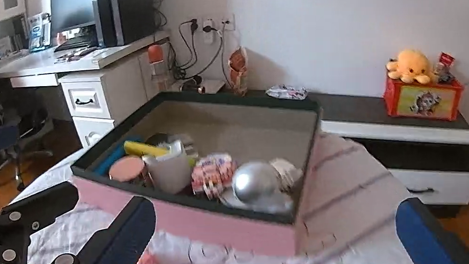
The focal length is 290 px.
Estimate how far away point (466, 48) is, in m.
1.125
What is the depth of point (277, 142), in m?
0.427
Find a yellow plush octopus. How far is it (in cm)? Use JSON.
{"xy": [410, 67], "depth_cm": 105.2}
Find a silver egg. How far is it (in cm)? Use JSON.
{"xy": [256, 179], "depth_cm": 26.1}
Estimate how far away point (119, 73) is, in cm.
107.4
